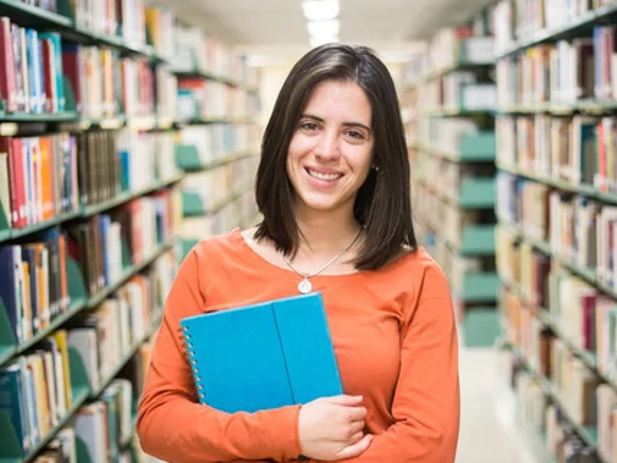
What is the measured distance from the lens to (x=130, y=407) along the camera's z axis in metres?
4.26

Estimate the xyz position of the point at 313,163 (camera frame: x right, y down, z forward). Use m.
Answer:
(0.01, -0.12, 1.69)

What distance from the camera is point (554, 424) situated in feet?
14.2

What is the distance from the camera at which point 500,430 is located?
16.7ft

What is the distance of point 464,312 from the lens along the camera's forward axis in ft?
22.6

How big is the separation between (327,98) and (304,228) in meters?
0.27

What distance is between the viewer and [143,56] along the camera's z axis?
5106 millimetres

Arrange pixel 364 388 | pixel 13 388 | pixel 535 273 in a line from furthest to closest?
pixel 535 273 > pixel 13 388 > pixel 364 388

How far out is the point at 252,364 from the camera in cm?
165

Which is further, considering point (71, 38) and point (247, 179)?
point (247, 179)

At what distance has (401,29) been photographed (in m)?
10.2

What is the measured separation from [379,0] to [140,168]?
357 cm

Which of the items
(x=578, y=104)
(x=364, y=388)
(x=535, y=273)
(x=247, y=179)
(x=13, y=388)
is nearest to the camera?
(x=364, y=388)

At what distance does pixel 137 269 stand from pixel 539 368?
6.87 ft

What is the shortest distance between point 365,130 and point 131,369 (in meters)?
3.01

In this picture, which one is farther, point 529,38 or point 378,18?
point 378,18

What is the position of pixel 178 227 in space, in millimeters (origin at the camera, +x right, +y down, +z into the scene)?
(-812, -27, 5746)

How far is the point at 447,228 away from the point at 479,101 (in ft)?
4.56

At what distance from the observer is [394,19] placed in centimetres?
905

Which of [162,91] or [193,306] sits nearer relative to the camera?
[193,306]

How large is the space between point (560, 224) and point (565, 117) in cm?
50

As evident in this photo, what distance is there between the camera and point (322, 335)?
62.7 inches

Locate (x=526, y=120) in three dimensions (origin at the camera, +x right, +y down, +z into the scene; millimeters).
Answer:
(1183, -601, 4942)
